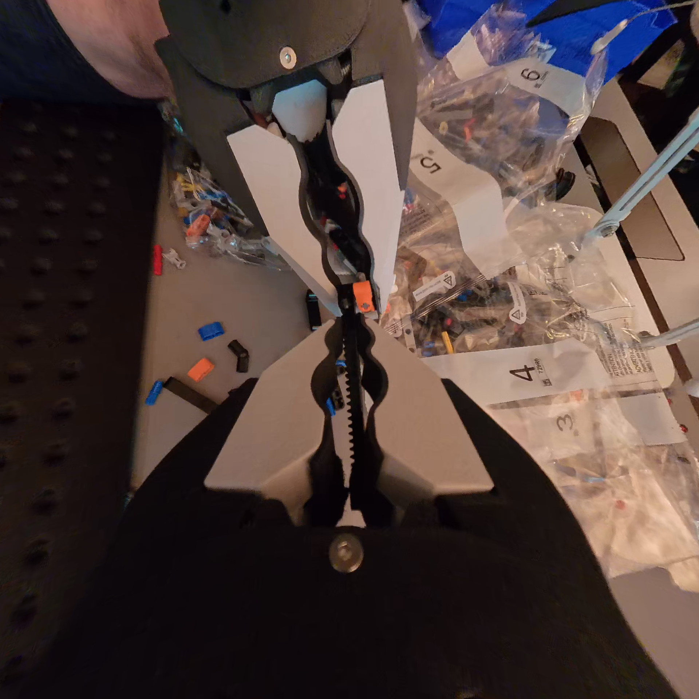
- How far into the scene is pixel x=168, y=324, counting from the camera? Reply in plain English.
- Close to 20.4 cm.
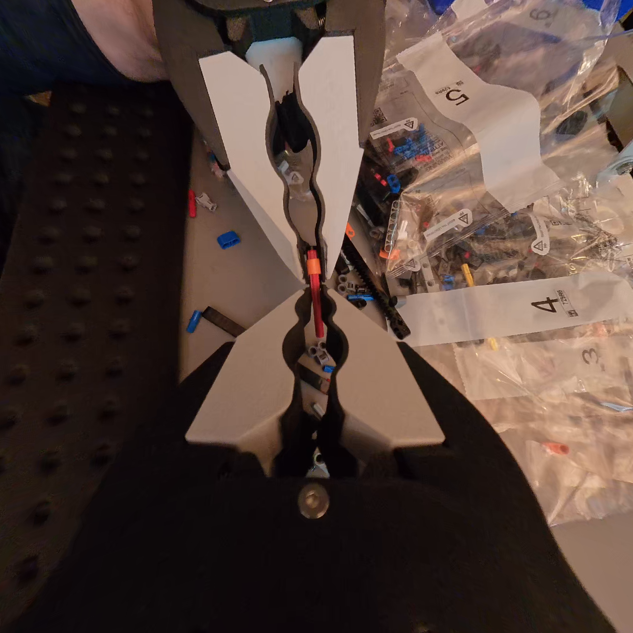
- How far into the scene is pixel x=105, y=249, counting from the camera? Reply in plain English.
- Close to 16.9 cm.
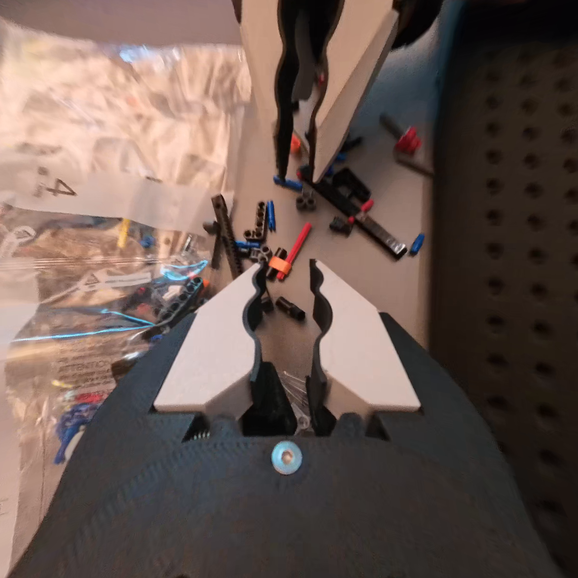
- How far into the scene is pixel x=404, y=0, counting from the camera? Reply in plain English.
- Close to 9.0 cm.
